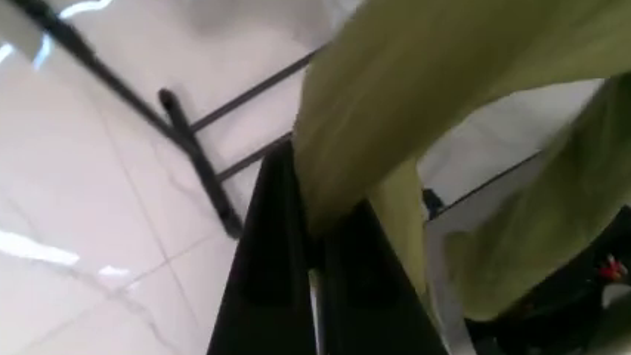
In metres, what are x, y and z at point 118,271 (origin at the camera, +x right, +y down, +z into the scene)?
(-0.434, 0.208, 1.023)

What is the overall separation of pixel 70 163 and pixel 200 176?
13.87 inches

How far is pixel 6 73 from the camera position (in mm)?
1210

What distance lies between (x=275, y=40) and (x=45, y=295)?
0.799 metres

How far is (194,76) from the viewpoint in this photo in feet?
3.786

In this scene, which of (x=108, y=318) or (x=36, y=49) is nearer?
(x=108, y=318)

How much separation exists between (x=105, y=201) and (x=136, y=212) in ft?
0.279

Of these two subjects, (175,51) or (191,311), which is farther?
(175,51)

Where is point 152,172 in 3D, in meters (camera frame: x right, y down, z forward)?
(-0.379, -0.012, 1.088)

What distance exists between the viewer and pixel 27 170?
3.663ft

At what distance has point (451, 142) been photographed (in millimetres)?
1038

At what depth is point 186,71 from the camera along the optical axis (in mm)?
1160

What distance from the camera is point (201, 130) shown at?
110.6cm

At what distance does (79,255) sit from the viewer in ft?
3.422

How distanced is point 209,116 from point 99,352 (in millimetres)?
570

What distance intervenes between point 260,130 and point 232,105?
0.094 m

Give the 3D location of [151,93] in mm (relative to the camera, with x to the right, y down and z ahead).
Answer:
(-406, -207, 1151)

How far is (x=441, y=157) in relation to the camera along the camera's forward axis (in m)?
1.032

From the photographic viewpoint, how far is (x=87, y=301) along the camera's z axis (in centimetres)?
101.0

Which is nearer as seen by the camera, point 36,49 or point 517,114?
point 517,114

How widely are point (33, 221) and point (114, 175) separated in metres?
0.225
